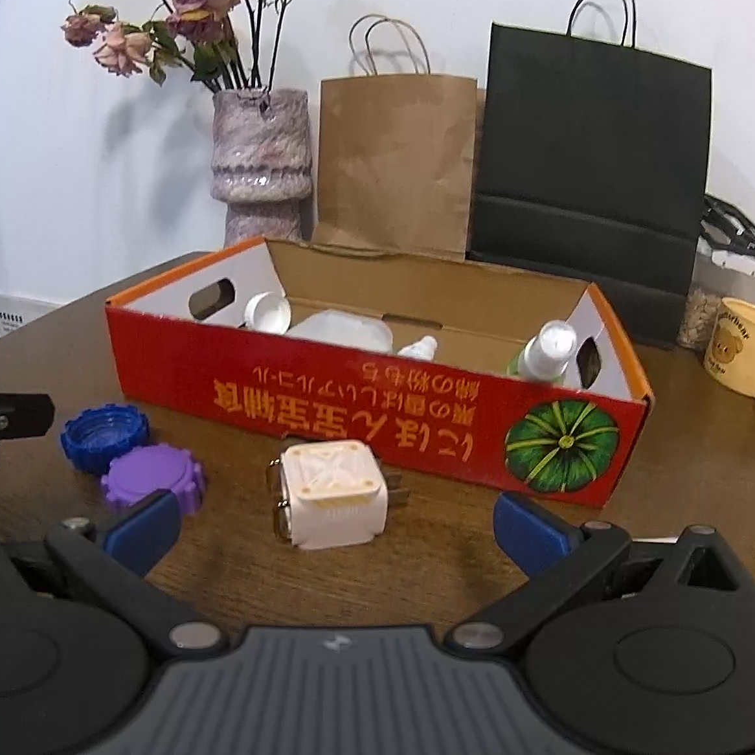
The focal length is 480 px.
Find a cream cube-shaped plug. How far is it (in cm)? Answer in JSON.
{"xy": [331, 493], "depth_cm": 20.2}
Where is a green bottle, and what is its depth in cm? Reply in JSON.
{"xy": [545, 354], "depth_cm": 19.6}
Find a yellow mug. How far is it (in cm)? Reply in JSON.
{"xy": [749, 354], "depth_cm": 34.9}
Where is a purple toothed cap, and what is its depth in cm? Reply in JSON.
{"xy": [153, 474], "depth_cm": 22.8}
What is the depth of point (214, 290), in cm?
41.1
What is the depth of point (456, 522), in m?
0.231
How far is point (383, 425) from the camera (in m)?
0.257
